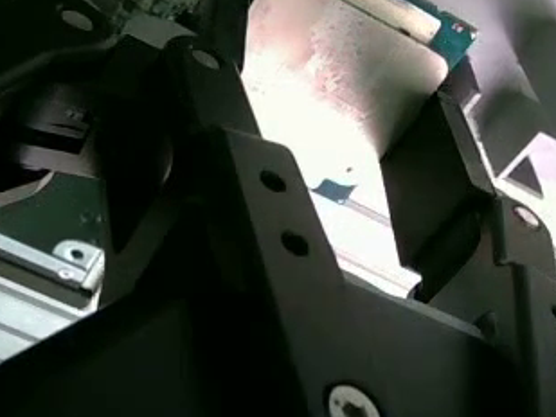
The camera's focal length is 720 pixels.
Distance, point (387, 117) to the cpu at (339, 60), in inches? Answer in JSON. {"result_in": 0.7}
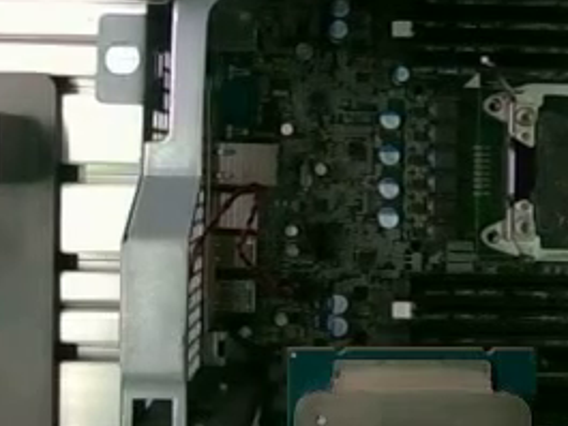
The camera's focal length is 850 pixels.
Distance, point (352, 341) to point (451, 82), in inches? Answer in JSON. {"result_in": 4.6}
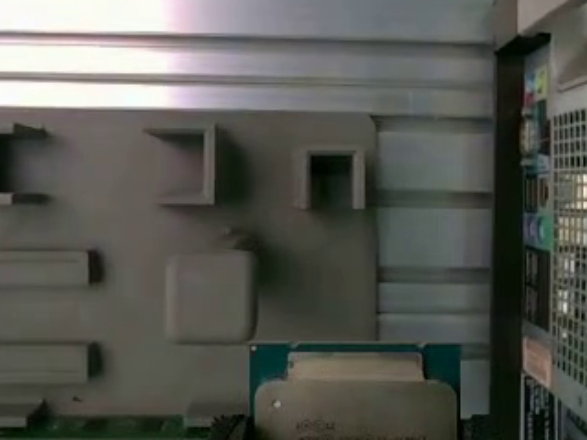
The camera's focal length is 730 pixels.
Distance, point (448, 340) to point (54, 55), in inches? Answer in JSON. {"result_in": 10.1}
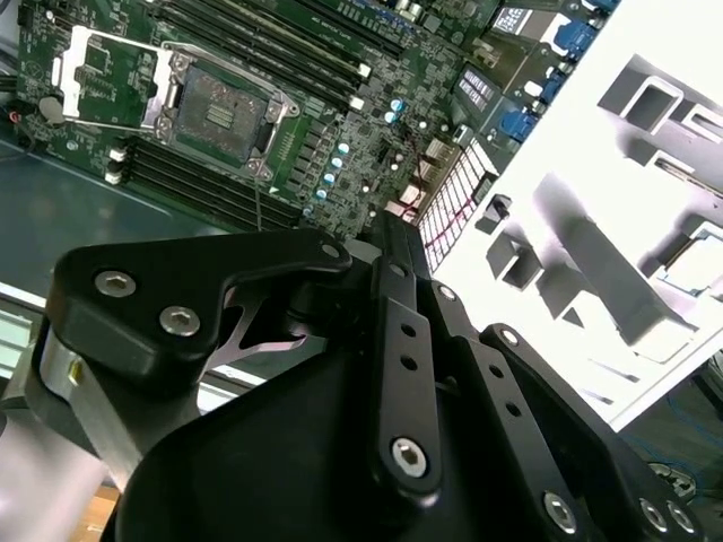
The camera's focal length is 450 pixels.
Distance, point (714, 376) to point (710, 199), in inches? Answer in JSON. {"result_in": 40.1}
